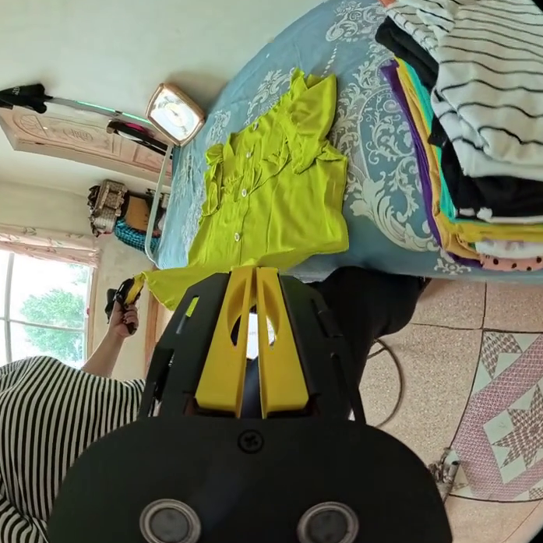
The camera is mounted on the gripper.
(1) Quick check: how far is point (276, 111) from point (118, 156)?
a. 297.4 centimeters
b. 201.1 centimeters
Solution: a.
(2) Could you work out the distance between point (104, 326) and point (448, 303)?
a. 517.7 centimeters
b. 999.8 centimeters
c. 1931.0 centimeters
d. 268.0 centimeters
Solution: a.
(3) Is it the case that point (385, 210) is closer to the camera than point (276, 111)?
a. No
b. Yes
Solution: b.
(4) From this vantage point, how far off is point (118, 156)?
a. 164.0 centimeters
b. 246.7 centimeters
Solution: b.
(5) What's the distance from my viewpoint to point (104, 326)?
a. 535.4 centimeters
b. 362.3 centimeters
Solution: b.
